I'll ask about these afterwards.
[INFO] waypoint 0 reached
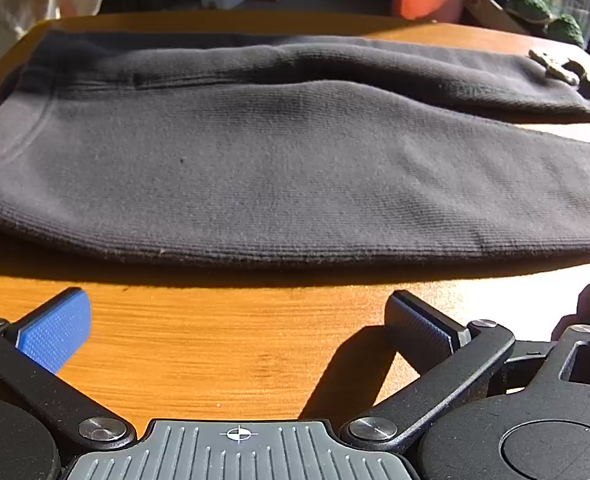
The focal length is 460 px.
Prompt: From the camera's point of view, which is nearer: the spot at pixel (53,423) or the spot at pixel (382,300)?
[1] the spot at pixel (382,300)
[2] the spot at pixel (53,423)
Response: 2

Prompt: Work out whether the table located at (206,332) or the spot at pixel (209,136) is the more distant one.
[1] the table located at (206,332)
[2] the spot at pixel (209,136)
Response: 2

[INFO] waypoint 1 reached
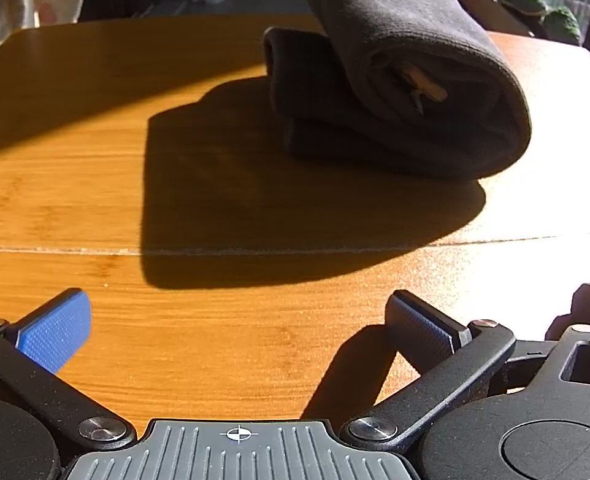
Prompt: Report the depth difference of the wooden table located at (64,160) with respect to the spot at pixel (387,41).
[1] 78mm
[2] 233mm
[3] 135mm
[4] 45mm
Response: 4

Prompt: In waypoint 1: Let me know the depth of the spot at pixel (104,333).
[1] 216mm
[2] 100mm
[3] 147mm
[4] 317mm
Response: 3

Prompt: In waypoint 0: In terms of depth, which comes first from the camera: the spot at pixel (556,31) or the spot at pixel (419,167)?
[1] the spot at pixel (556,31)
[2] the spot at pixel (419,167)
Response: 2

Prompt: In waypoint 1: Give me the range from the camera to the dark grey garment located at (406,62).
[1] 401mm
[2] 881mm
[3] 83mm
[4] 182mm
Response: 4

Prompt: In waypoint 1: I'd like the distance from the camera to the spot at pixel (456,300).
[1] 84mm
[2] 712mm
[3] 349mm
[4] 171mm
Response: 4

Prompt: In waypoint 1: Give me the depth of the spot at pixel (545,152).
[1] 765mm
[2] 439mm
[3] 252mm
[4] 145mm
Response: 3

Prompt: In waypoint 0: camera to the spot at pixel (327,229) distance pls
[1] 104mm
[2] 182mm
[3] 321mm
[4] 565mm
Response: 2

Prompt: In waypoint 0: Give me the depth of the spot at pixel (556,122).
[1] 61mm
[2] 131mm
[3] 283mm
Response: 3

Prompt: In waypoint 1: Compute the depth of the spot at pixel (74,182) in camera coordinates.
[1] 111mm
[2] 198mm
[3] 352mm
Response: 2

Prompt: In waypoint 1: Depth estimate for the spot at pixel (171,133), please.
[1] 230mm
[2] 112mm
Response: 1

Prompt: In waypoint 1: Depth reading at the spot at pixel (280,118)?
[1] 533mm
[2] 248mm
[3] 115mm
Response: 2

